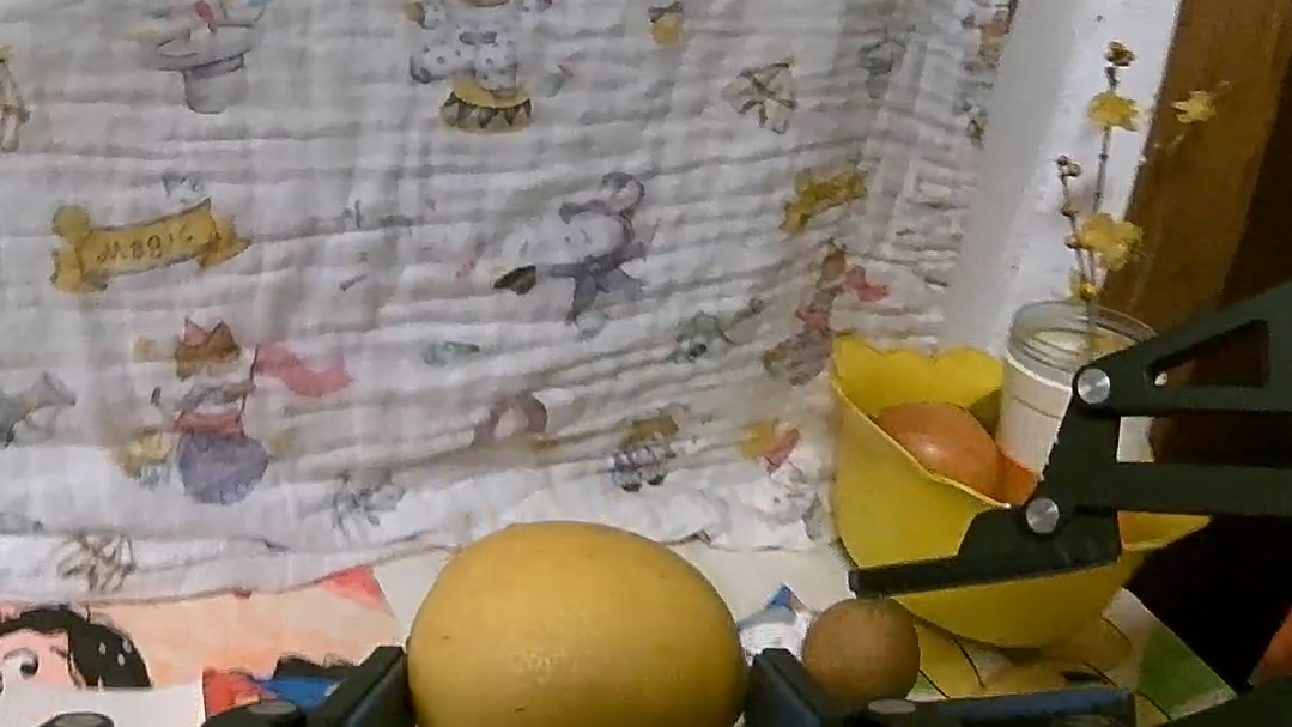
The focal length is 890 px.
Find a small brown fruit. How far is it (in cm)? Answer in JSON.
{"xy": [862, 647], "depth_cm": 18.2}
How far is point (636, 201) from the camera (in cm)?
36.7
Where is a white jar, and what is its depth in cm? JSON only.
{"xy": [1054, 375], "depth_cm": 36.3}
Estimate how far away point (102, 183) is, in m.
0.263
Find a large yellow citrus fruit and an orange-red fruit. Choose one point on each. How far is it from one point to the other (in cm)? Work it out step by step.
Large yellow citrus fruit: pixel (575, 671), depth ~ 13.5 cm
Orange-red fruit: pixel (940, 447), depth ~ 39.0 cm
Gap in the image plane ~ 17.1 cm
Depth gap = 39.0 - 13.5 = 25.5 cm
Total distance = sqrt(gap in the image plane**2 + depth gap**2) = sqrt(17.1**2 + 25.5**2) = 30.7 cm
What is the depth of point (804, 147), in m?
0.386
